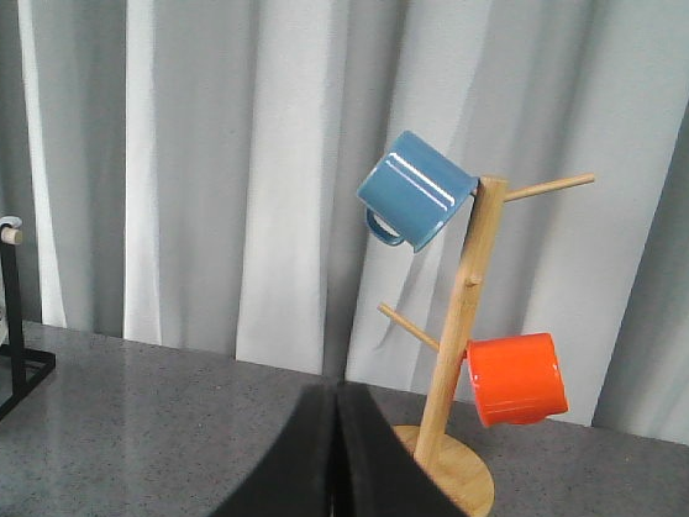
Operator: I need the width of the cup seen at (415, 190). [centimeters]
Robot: 6.4 cm
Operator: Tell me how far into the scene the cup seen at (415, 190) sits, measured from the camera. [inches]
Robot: 17.4 in
